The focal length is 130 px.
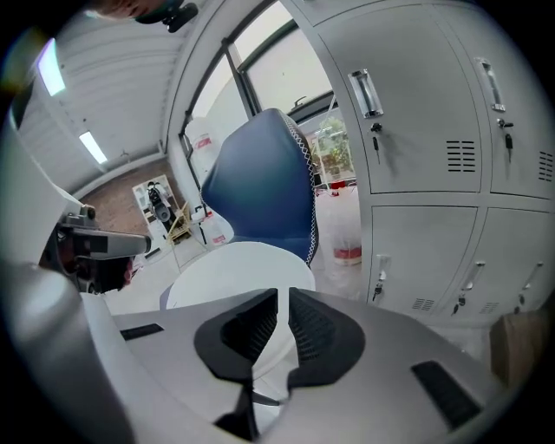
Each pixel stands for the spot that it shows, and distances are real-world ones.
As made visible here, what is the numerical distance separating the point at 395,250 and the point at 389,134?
28.2 cm

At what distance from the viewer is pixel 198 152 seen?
971mm

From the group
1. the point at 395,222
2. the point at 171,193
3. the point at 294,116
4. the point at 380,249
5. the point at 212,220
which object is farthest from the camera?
the point at 171,193

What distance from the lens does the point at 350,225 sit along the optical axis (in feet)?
1.630

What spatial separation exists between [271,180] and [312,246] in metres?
0.197

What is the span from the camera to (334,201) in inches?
20.99

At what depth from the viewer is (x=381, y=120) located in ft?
0.607

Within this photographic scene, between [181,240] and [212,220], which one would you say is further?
[181,240]

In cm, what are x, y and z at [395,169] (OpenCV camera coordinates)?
(24.3, -11.4, 21.4)

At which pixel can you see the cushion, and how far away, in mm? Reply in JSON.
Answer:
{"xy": [264, 182], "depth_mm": 342}

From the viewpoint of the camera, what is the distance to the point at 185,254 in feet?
6.544

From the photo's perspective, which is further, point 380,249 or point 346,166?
point 346,166

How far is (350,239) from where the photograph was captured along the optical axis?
51.2 cm

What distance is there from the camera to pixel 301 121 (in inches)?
38.21

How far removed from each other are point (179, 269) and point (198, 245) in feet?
2.299

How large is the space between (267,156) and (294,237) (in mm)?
231

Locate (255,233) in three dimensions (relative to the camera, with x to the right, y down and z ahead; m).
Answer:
(-0.091, 0.039, 0.474)

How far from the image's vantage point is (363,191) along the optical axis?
280 millimetres
